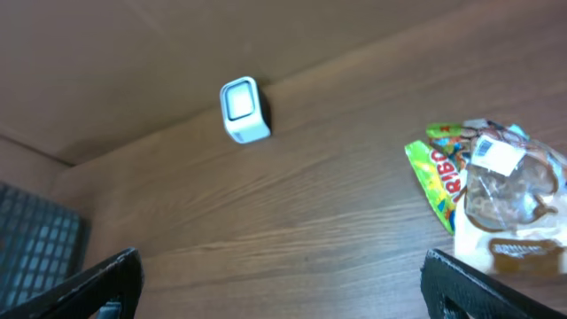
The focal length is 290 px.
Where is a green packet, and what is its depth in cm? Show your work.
Pixel: (434, 167)
Edge pixels: (425, 191), (459, 175)
Apparent size = √((459 - 425)² + (191 - 175)²) = 38 px
True size ≈ 4.9 cm
Distance = focal length × true size / apparent size = 290 × 4.9 / 38 = 37.4 cm
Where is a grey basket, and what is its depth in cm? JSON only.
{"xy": [44, 231], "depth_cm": 68.2}
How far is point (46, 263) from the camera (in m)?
0.67
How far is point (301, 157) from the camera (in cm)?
59.2
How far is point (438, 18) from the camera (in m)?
0.59
